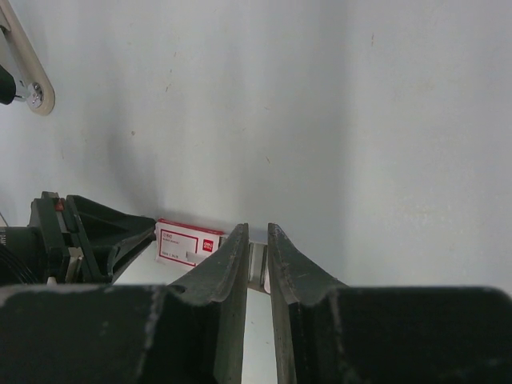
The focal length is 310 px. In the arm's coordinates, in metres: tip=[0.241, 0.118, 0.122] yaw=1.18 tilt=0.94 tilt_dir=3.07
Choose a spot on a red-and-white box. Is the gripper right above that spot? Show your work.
Red-and-white box: at (186, 244)
Where the gripper would land: (312, 212)
Gap right in the image ≈ -0.115 m
Gap up in the image ≈ -0.031 m
Image right, in the arm's axes = (cos(yaw), sin(yaw)) = (cos(1.18), sin(1.18)) = (0.381, 0.925)
Image up, in the arm's axes = (-sin(yaw), cos(yaw)) = (-0.925, 0.381)
Move = gap right × image right + gap up × image up = -0.115 × (0.381, 0.925) + (-0.031) × (-0.925, 0.381) = (-0.015, -0.118) m
Target = tip + move = (0.241, 0.118) + (-0.015, -0.118) = (0.226, 0.000) m
Distance to move = √((-0.015)² + (-0.118)²) = 0.119 m
Lined up (within 0.02 m)? 0.119 ≥ 0.02, so no
